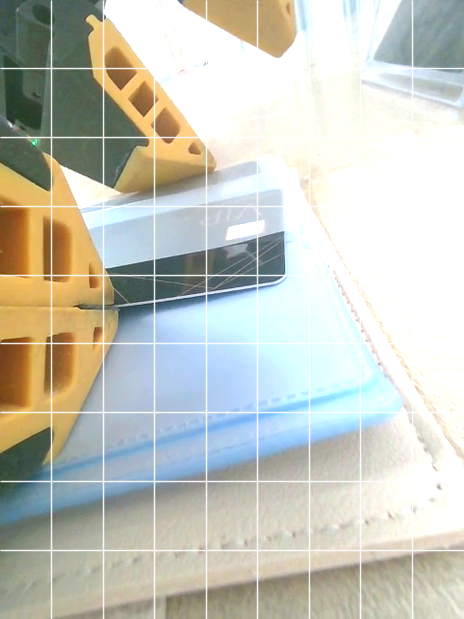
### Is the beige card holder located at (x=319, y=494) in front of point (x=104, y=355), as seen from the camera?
yes

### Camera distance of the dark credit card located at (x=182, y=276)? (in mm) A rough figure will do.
99 mm

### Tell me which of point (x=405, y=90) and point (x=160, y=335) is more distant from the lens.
point (x=405, y=90)

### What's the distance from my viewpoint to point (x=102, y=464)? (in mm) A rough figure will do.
64 mm

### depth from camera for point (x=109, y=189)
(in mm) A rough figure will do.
196 mm

